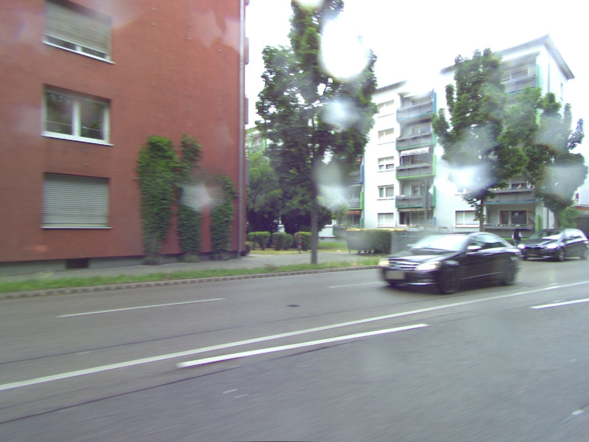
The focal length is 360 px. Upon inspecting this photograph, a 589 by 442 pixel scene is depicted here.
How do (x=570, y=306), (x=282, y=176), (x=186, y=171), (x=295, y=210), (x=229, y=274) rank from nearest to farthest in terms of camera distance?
(x=570, y=306) → (x=229, y=274) → (x=282, y=176) → (x=186, y=171) → (x=295, y=210)

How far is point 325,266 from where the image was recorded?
1330cm

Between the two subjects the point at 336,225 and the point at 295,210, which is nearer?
the point at 295,210

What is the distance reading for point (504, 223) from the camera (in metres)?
29.5

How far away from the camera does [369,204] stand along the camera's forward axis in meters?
38.8

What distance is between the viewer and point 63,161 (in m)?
11.2

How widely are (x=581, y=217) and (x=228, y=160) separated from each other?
3944 centimetres

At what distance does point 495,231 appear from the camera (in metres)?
30.2

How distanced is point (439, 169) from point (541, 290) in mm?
26934

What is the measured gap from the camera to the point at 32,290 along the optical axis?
815cm

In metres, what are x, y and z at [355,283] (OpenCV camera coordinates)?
(1.57, 1.54, 9.46)

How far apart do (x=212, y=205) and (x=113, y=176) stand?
4.10 m

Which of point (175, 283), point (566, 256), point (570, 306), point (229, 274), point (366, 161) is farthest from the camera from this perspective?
point (366, 161)

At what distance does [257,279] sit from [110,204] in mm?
6049

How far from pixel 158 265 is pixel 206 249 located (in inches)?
116

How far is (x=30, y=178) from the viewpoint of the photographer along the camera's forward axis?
10538 millimetres

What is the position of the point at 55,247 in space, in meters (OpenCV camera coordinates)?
(-7.54, 0.81, 11.05)

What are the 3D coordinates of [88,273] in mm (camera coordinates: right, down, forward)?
(-5652, 1390, 9649)

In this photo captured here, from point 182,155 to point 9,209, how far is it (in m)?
5.97

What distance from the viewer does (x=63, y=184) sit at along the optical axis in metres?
11.4

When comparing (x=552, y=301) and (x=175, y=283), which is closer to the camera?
(x=552, y=301)

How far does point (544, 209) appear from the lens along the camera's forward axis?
96.3 feet

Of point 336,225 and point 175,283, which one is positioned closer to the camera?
point 175,283
